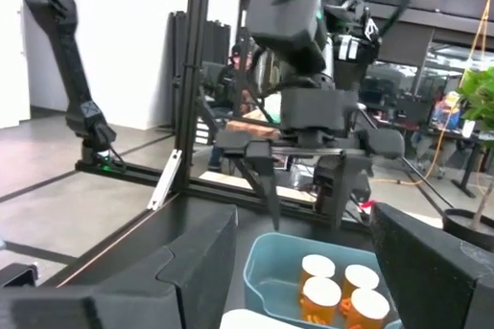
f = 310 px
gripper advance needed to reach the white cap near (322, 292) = 21.2 cm
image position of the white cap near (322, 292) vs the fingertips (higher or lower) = Lower
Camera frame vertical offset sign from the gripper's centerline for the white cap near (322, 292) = Down
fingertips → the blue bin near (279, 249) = 38.9 cm
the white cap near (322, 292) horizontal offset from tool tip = Right: 4.1 cm
